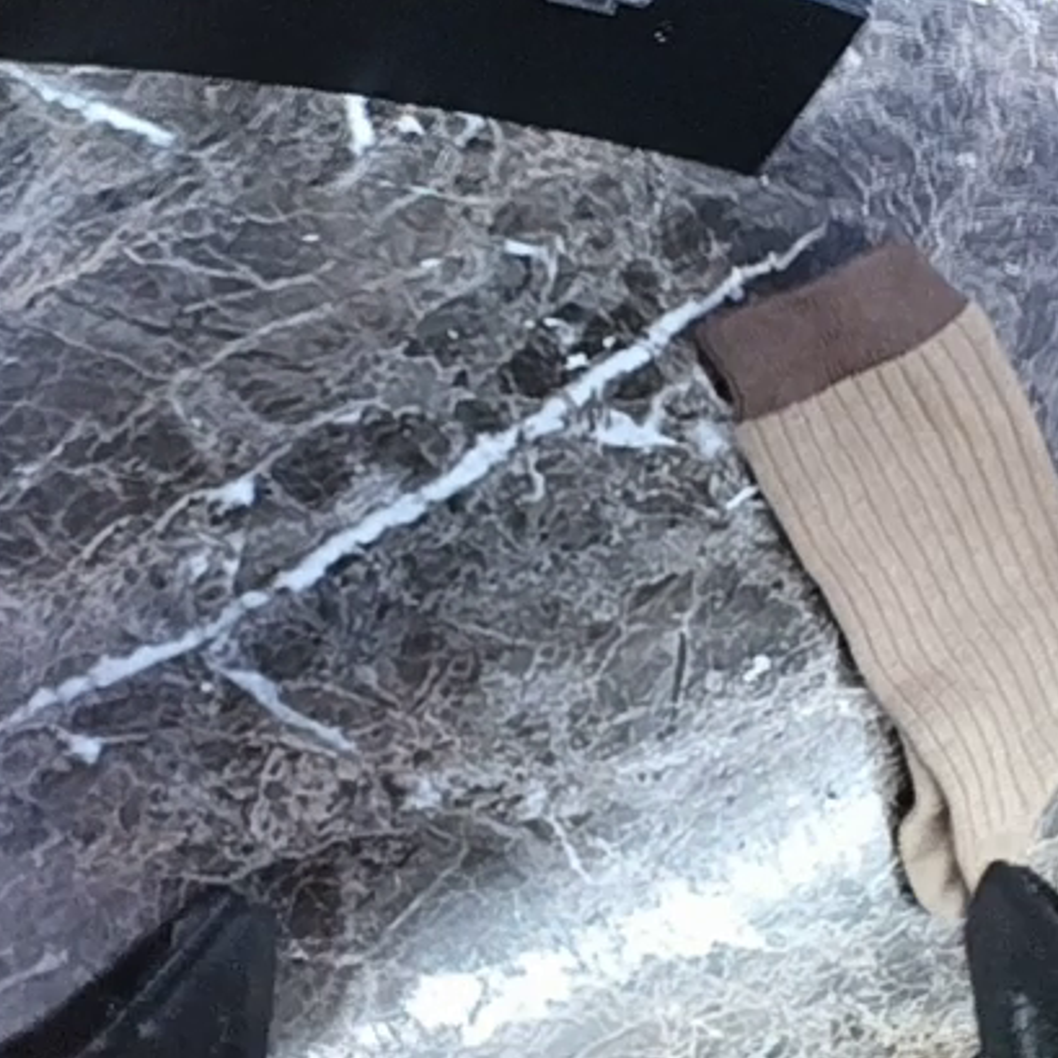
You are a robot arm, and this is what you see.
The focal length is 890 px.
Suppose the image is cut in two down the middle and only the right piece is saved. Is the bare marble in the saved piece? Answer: no
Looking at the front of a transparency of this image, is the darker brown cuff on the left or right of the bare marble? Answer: right
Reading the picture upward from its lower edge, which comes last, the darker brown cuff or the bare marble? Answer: the darker brown cuff
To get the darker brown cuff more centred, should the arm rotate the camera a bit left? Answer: no
